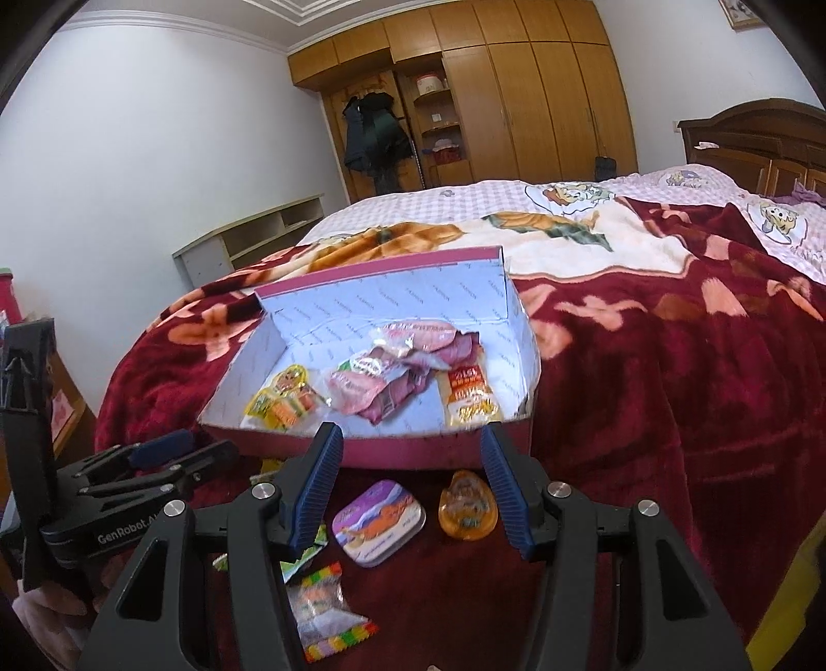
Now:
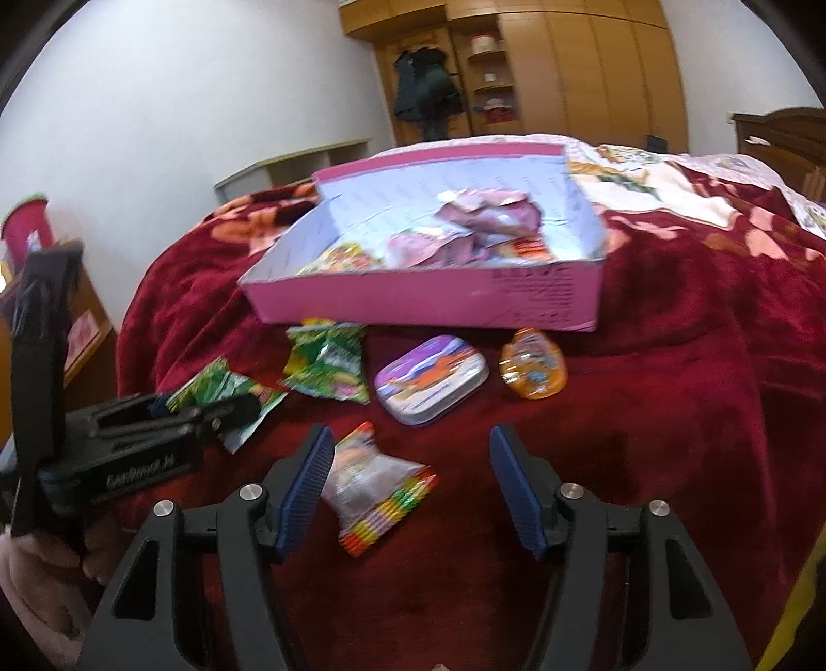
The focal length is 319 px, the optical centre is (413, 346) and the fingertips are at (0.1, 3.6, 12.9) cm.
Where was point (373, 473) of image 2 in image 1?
[326, 620]
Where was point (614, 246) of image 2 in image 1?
[556, 349]
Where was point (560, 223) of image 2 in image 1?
[501, 321]
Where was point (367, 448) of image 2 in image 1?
[326, 594]
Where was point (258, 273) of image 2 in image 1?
[213, 411]
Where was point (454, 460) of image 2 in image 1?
[401, 598]
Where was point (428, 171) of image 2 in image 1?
[365, 284]
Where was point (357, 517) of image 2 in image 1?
[310, 642]
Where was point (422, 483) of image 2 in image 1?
[364, 631]
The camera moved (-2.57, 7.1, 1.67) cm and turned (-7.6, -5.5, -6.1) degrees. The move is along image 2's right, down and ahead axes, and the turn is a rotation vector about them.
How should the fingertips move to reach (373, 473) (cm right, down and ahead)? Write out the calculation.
In image 1: (326, 620)
Lens distortion: too large to triangulate
Estimated depth ≈ 12.8 cm
Right of the camera ≈ -1.7 cm
Down from the camera ≈ 5.4 cm
From the fingertips = (right, down, depth) - fingertips = (-1.7, 5.4, 12.8) - (0.1, 3.6, 12.9) = (-1.8, 1.8, -0.1) cm
If I closed now, would that point be between the fingertips? maybe
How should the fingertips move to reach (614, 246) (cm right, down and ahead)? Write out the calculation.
In image 1: (556, 349)
Lens distortion: too large to triangulate
Estimated depth ≈ 22.8 cm
Right of the camera ≈ 17.5 cm
Down from the camera ≈ -8.8 cm
From the fingertips = (right, down, depth) - fingertips = (17.5, -8.8, 22.8) - (0.1, 3.6, 12.9) = (17.4, -12.4, 9.9) cm
If I closed now, would that point be between the fingertips? no
